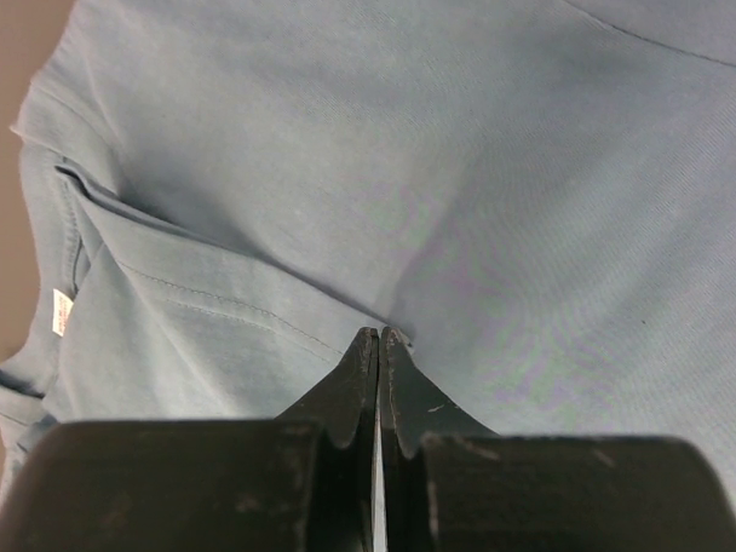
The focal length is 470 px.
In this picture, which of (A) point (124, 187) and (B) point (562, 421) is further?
(A) point (124, 187)

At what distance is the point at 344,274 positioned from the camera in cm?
17.3

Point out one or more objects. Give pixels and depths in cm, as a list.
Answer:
- blue-grey t-shirt (492, 171): 14.4 cm

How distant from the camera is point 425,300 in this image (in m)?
0.16

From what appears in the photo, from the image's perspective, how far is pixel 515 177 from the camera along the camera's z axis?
14.2 cm

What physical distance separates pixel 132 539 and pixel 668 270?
0.482 feet

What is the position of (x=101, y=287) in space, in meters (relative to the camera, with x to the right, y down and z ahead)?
(-0.125, 0.005, 0.222)

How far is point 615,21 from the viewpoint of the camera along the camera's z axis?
0.12 m

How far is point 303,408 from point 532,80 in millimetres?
109

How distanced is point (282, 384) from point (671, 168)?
0.16m

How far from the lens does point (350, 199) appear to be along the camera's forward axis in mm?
164

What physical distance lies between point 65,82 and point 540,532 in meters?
0.23

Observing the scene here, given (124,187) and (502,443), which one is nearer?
(502,443)

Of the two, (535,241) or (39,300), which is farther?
(39,300)

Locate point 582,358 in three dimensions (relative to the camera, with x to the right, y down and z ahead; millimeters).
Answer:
(69, 27, 150)

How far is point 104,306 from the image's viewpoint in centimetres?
22.5

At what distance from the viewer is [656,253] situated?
134 mm

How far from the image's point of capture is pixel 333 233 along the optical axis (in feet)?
0.56
